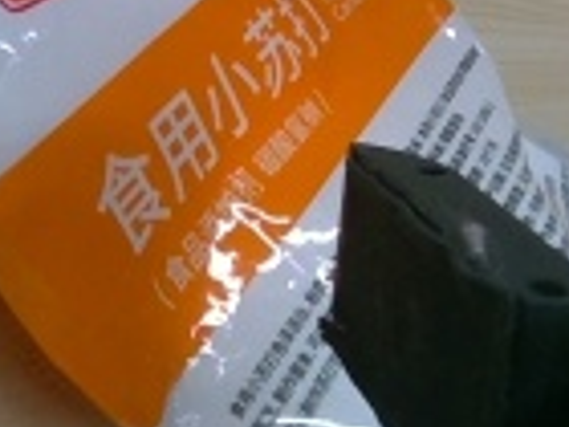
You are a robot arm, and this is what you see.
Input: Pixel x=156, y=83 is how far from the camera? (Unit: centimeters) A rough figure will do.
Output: Maybe 12 cm.
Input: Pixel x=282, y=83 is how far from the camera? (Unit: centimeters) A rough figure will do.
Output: Maybe 14 cm.
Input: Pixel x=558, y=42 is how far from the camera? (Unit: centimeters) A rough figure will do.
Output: Maybe 27 cm.
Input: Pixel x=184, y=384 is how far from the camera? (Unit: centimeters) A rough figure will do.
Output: Maybe 11 cm.
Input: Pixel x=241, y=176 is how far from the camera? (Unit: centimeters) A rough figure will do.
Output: Maybe 12 cm.
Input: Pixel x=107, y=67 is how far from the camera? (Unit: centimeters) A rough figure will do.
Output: Maybe 10 cm.
